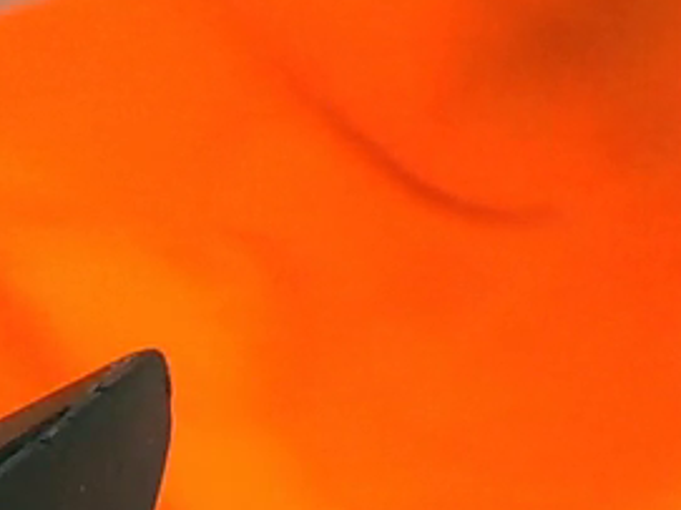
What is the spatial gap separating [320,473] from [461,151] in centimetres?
9.4

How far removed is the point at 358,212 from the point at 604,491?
11.3cm

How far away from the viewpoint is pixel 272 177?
255 mm

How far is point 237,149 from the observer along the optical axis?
0.254 metres

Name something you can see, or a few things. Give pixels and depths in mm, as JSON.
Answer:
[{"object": "orange t-shirt", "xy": [327, 262], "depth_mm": 261}]

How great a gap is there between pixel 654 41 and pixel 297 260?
0.109 m

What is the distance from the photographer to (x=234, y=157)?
0.254 metres

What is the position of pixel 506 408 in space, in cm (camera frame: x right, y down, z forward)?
(4.7, 4.3, 27.5)

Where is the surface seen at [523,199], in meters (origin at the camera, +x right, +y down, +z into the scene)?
(0.050, -0.015, 0.264)

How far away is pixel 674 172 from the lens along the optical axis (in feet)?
0.873

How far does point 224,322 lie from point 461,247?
0.065 metres

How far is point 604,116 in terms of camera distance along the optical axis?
25.7cm

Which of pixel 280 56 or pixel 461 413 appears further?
pixel 461 413

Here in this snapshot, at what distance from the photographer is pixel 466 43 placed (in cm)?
24.7

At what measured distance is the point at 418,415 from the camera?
0.889 feet

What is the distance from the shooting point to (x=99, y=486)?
0.416 feet

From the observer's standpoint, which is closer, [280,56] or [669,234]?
[280,56]
